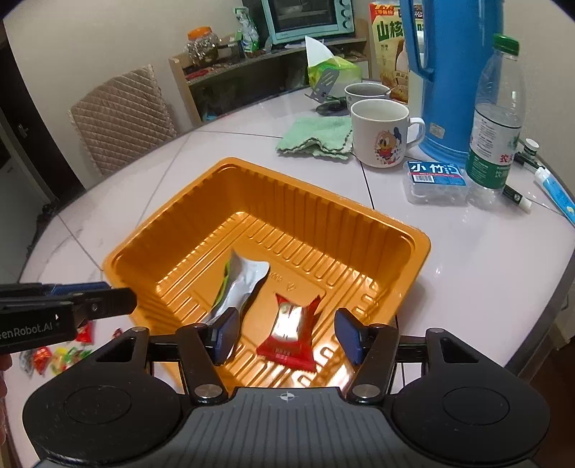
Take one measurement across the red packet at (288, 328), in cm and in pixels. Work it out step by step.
True size ≈ 5.6 cm
Endpoints: (285, 366), (291, 301)
Size in the image = √((291 − 285)² + (366 − 301)²) = 65 px
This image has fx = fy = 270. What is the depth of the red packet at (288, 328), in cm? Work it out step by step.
Depth = focal length × true size ÷ size in the image = 270 × 5.6 ÷ 65 = 23.3 cm
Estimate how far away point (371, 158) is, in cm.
35.7
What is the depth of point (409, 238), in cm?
20.9
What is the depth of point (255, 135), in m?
0.511
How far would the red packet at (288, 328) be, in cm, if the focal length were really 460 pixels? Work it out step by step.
Depth = focal length × true size ÷ size in the image = 460 × 5.6 ÷ 65 = 39.6 cm
